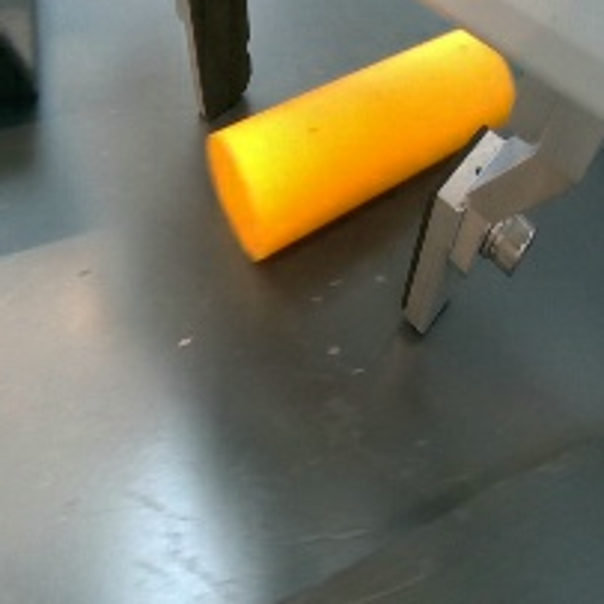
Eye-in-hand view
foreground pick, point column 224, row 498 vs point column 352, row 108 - Point column 224, row 498.
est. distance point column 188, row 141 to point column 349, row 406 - 3in.
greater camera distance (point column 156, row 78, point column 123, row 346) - Point column 156, row 78.
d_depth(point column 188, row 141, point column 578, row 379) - 1in.
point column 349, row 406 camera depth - 5in.
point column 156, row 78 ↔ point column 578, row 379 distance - 6in.
